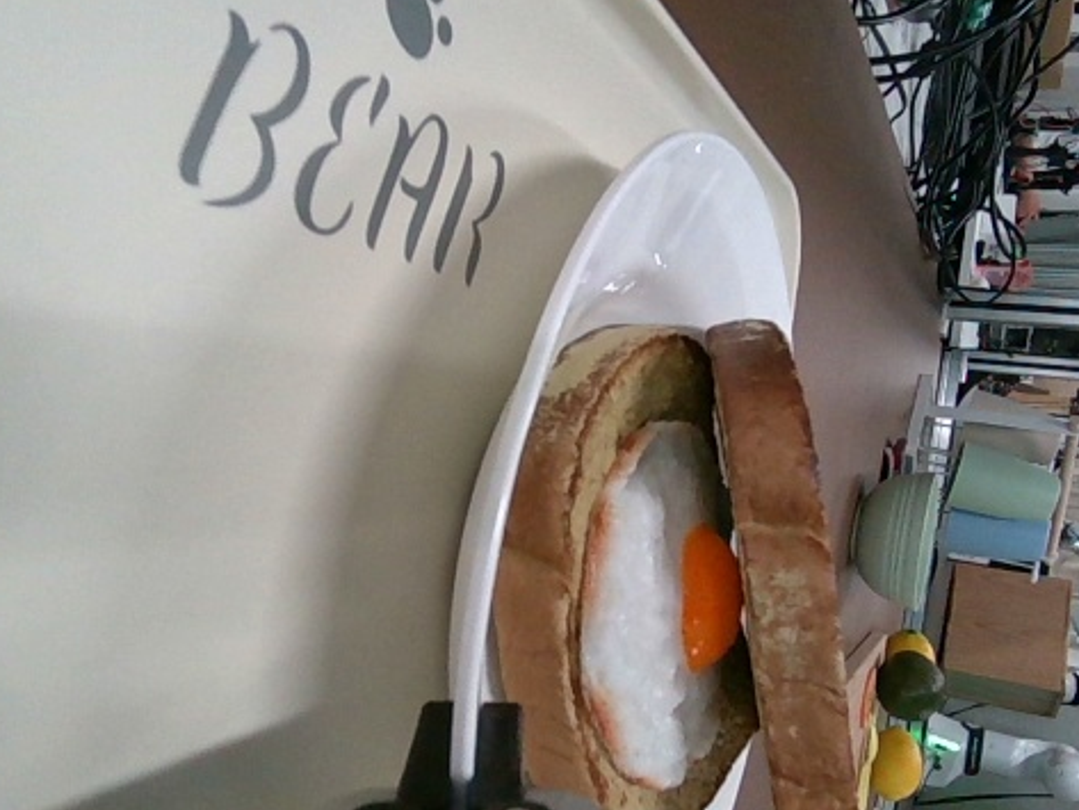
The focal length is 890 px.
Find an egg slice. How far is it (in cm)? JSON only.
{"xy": [662, 580], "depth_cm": 20.0}
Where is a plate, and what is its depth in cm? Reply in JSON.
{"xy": [678, 245], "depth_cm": 23.8}
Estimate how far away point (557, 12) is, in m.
0.201
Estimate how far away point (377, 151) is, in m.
0.155
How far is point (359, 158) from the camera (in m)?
0.151
